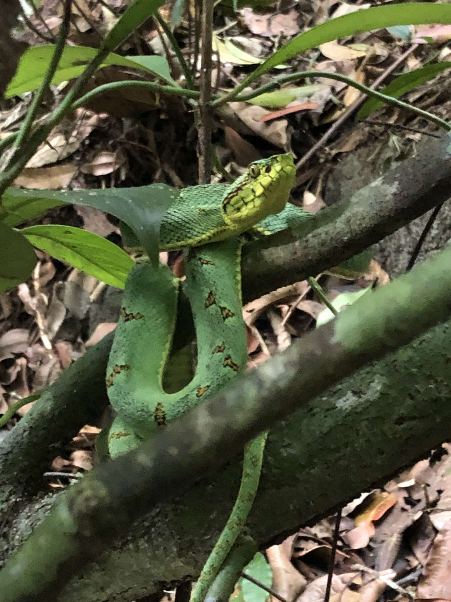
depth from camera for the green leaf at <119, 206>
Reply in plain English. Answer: It's 35.1 centimeters away.
